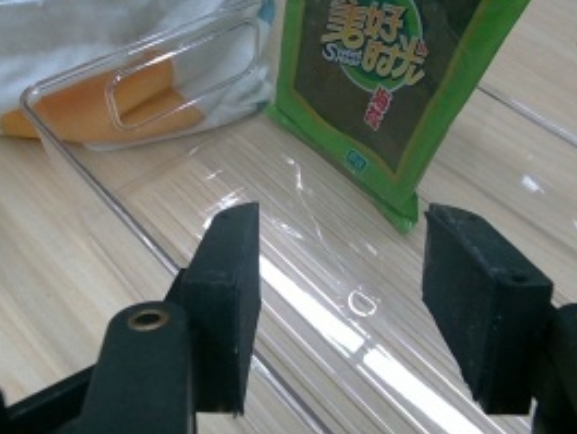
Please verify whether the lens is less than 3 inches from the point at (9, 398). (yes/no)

no

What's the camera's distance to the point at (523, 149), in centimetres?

29.4 centimetres

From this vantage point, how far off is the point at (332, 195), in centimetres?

26.0 centimetres

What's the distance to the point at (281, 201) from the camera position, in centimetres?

25.5 centimetres

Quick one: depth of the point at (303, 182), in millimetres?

264 millimetres

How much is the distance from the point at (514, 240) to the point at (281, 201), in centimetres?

12.7 centimetres

